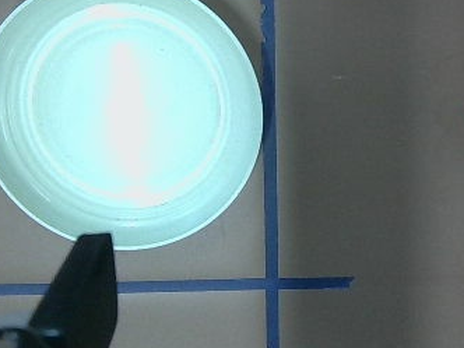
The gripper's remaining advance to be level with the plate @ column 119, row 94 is 30.0 centimeters.
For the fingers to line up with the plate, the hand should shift 11.9 centimeters left.
